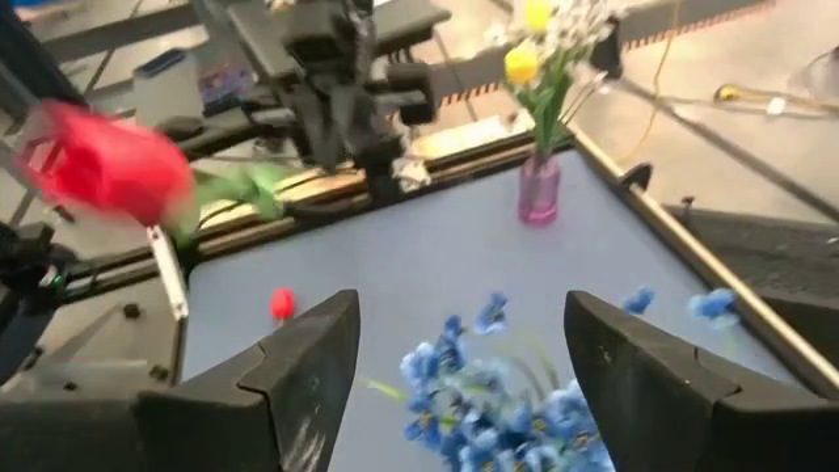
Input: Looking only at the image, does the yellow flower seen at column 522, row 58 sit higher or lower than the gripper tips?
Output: higher
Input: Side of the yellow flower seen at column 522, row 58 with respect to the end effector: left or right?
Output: right
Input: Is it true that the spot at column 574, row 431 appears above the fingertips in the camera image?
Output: no
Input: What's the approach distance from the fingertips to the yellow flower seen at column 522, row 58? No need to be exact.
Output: 40 cm
